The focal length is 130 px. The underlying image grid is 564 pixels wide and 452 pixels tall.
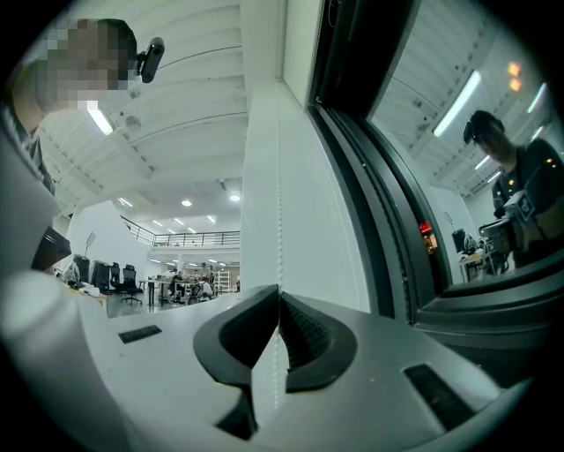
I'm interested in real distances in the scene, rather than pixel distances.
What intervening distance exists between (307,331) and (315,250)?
7.37 inches

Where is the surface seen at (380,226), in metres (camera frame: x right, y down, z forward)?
(0.198, 0.002, 0.220)

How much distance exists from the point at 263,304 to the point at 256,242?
6.77 inches

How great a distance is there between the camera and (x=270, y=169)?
322mm

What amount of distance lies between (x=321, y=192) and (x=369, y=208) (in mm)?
114

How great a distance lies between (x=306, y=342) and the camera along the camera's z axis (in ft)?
0.22

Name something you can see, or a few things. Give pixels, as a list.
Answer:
- mezzanine railing (190, 236)

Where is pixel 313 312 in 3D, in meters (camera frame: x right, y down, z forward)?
(0.021, 0.052, 0.070)

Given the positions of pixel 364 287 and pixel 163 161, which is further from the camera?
pixel 163 161

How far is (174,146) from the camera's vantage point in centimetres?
134.6

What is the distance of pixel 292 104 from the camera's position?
1.658 ft

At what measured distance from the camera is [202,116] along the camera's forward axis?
1.09 metres

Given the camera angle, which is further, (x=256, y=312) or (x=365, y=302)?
(x=365, y=302)

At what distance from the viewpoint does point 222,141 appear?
57.28 inches

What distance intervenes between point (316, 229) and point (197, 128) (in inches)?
71.10

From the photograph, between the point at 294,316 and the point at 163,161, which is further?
the point at 163,161

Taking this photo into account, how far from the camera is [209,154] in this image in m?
1.59

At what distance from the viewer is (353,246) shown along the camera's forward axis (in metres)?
0.25
